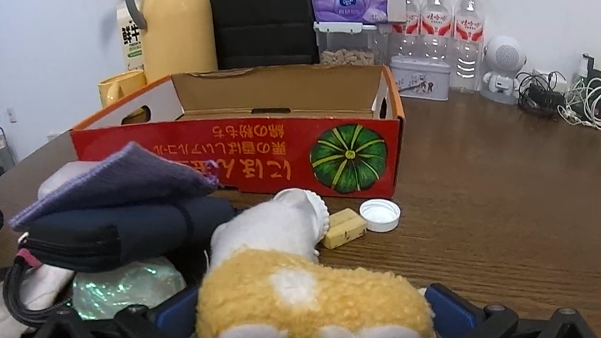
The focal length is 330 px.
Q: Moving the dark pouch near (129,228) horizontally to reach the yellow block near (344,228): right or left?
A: right
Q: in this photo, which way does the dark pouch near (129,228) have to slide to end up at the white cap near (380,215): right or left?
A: right
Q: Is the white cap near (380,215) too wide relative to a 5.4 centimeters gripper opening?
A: nope
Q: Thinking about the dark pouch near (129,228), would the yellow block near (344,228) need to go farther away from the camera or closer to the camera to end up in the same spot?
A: closer
